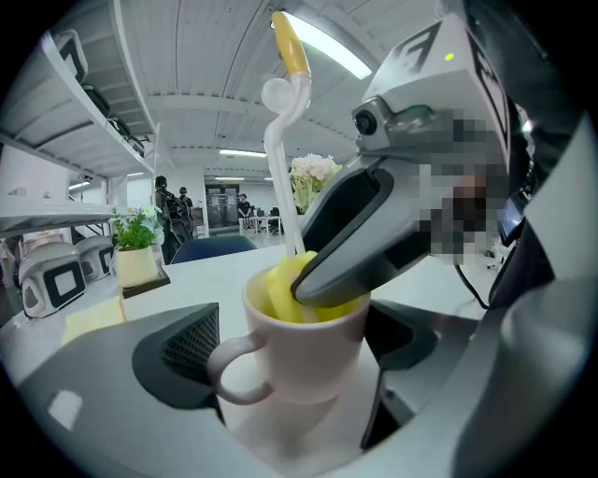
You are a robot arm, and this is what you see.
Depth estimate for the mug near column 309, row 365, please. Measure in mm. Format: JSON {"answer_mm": 47}
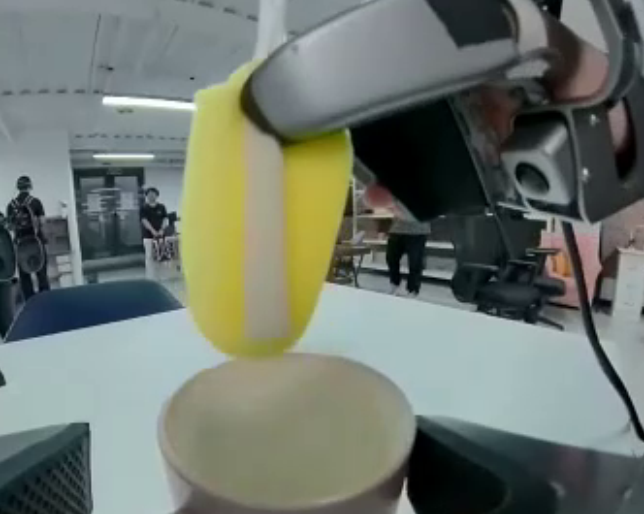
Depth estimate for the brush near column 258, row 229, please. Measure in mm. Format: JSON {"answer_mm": 98}
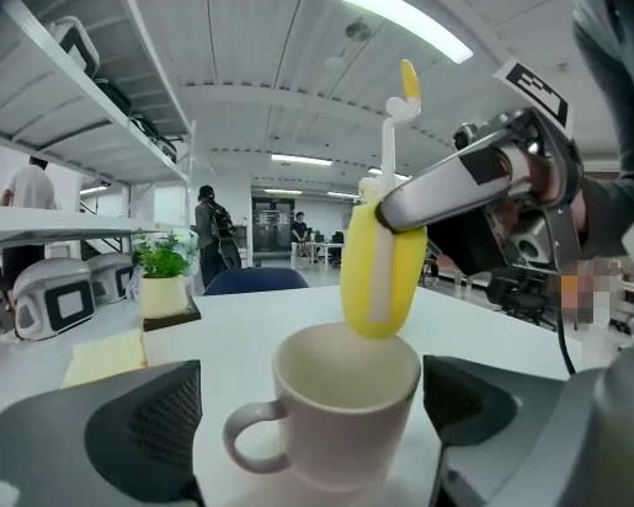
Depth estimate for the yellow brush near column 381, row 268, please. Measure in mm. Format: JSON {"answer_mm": 115}
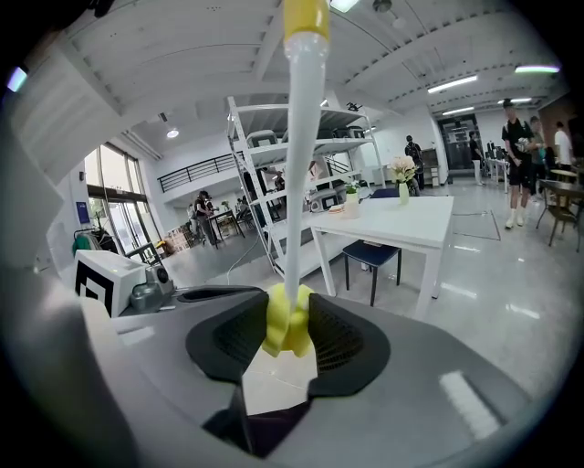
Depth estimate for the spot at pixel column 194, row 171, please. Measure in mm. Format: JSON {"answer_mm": 5068}
